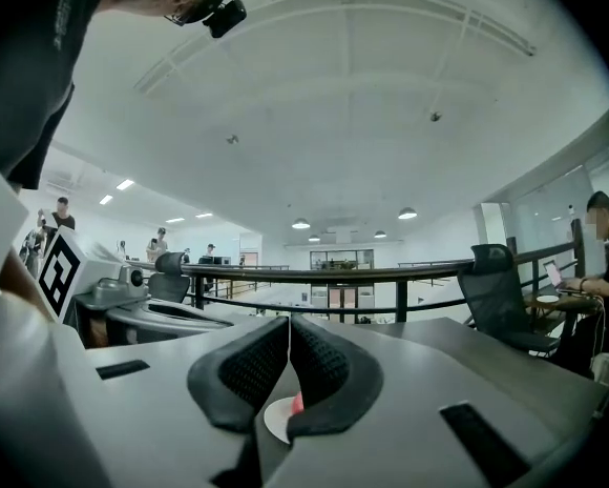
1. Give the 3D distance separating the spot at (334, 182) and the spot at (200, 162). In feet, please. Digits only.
11.2
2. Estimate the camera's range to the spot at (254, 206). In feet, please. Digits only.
15.3
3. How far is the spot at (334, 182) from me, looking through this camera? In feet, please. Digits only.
14.0
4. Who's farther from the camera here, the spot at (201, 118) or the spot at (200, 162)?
spot at (200, 162)
